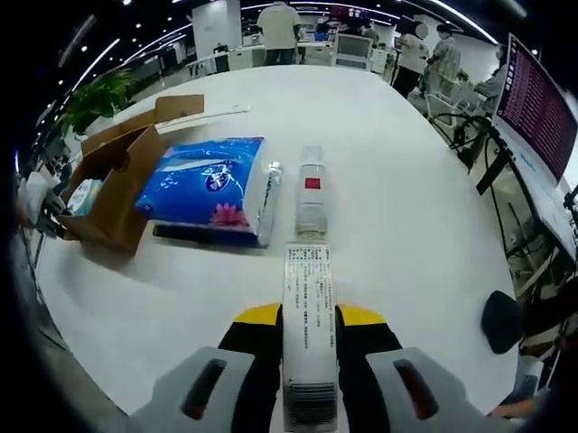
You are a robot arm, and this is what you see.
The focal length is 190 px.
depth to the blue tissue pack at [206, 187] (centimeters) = 14
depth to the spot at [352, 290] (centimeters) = 16
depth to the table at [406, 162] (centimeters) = 26
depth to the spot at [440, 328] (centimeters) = 13
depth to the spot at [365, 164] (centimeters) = 25
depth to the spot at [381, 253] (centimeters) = 18
